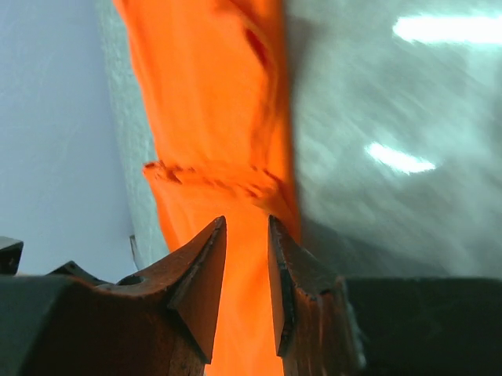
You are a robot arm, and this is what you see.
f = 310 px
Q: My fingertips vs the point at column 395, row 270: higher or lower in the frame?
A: higher
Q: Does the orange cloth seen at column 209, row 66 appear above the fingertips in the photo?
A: yes
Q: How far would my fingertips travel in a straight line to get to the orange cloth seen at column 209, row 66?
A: 9 cm
